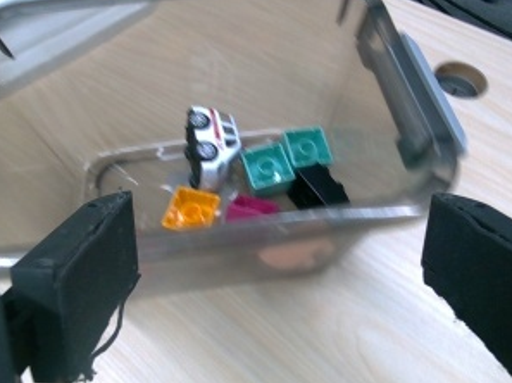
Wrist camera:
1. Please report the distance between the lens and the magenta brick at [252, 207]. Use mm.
262 millimeters
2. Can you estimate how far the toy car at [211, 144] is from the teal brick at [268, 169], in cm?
4.9 centimeters
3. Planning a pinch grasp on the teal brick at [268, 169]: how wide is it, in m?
0.032 meters
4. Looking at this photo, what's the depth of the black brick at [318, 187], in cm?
26.1 centimeters
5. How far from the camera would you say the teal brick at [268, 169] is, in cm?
28.6 centimeters
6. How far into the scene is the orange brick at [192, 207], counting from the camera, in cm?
26.6 centimeters
